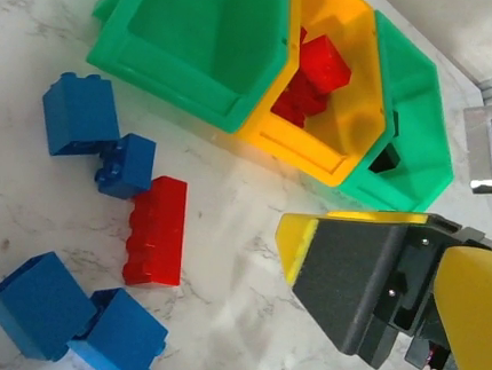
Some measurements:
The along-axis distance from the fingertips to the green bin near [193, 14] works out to 31.7 cm.
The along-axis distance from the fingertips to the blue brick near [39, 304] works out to 7.1 cm.
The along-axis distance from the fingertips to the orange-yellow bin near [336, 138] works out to 28.0 cm.
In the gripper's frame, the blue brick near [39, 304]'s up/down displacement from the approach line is 10.2 cm down.
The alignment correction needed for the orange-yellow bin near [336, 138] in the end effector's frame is 11.1 cm to the right and 13.4 cm down.
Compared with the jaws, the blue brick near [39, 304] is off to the left.
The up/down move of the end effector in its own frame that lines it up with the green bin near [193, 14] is 3.3 cm down.
